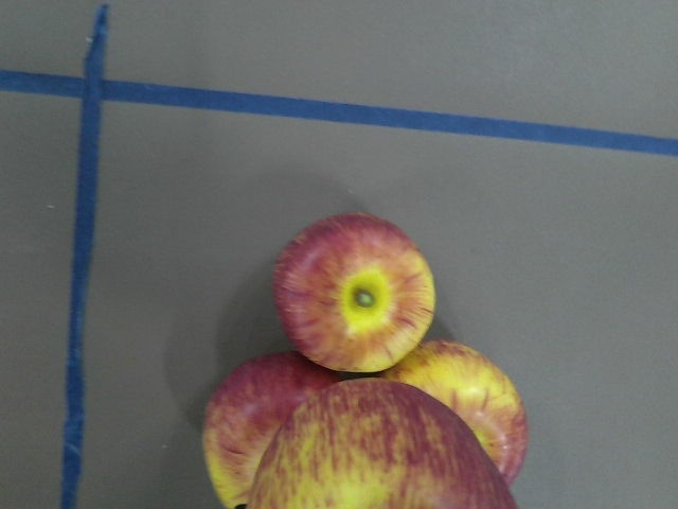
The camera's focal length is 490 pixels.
What's the distance from my viewpoint to the spot at (x=179, y=355)? Answer in inches.
About 9.6 in.
how far away is the spot at (x=610, y=213) from the camera in this shot
Answer in inches.
About 10.6 in.
What's the z-distance of the spot at (x=622, y=285) from the camera? Answer in inches.
About 10.8 in.
